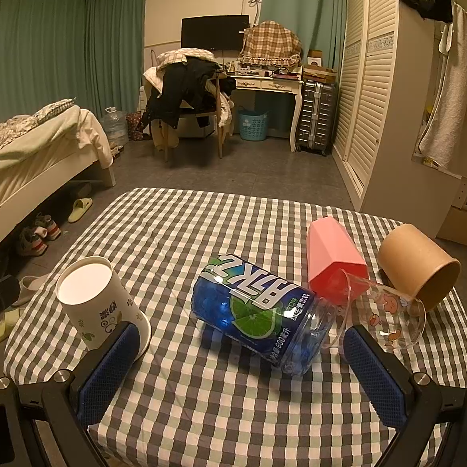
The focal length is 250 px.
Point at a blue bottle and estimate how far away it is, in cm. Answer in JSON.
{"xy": [265, 312], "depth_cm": 16.8}
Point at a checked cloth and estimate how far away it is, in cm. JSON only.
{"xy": [201, 411], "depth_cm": 16.3}
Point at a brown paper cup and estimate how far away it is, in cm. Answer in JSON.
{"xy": [414, 263], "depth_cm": 21.6}
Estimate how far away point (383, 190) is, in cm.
114.1
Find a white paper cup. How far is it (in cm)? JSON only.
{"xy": [93, 296], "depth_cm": 14.6}
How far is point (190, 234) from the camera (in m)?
0.329
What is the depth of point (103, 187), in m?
1.525
